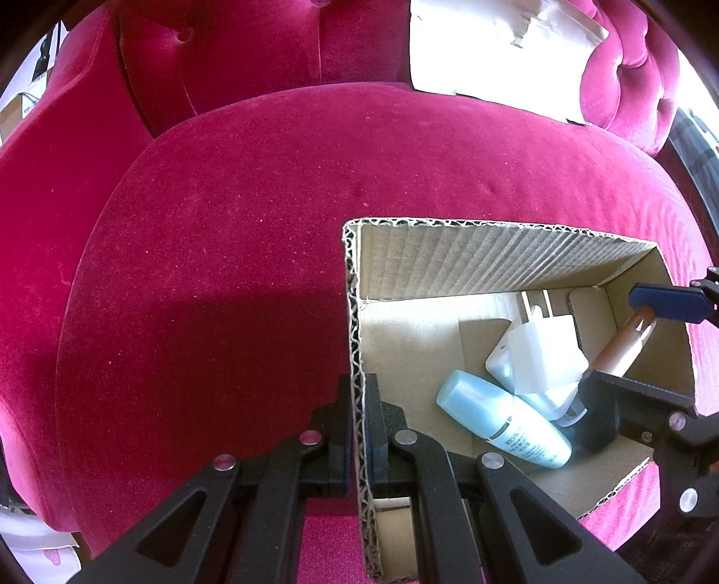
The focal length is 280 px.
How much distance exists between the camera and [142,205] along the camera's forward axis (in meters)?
0.20

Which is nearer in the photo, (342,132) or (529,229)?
(529,229)

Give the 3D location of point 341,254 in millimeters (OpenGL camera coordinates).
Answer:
(-11, 23, -170)

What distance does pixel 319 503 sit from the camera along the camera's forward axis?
107 millimetres

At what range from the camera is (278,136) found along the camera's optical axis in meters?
0.22

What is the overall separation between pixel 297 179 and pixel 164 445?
205mm

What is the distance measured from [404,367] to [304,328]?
0.187 ft

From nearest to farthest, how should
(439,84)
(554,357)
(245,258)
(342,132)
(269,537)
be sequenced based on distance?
(269,537) → (554,357) → (245,258) → (342,132) → (439,84)

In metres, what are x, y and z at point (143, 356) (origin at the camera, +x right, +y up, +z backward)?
(-0.141, -0.039, -0.137)

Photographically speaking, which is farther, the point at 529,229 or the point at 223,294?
the point at 223,294

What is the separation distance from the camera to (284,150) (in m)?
0.21

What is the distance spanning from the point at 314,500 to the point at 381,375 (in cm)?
7.5

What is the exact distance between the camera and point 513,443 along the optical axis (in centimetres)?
10.1

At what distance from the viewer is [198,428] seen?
0.398 feet

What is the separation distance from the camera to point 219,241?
173 millimetres

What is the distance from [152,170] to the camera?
221mm

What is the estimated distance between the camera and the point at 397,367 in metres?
0.14

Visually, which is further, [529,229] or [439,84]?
[439,84]

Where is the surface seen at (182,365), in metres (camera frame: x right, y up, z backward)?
(-0.105, -0.042, -0.136)

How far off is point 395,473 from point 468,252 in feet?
0.29

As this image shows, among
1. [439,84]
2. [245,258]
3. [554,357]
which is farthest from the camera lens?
[439,84]

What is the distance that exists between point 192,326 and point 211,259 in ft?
0.16

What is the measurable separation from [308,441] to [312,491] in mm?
17
